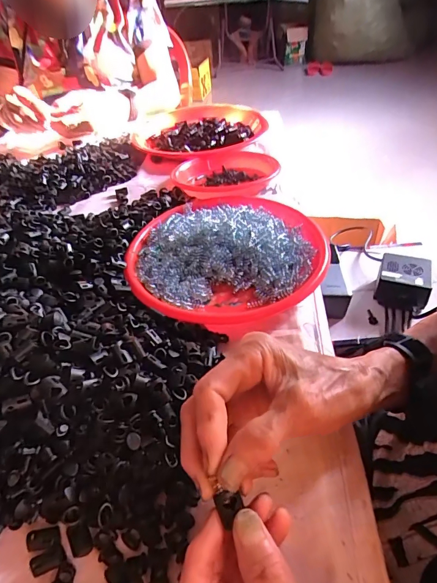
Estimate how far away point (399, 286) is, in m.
0.567
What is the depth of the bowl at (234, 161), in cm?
57.6
